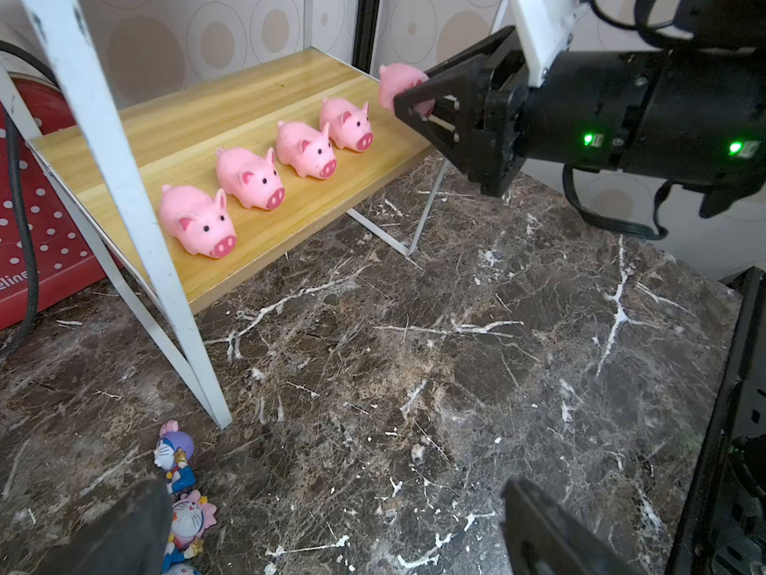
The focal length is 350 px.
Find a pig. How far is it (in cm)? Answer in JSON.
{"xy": [246, 173], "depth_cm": 21.5}
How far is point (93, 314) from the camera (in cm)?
36.7
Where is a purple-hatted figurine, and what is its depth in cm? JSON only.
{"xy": [173, 451], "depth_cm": 27.2}
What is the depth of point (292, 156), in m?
0.25
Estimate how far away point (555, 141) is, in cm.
20.8
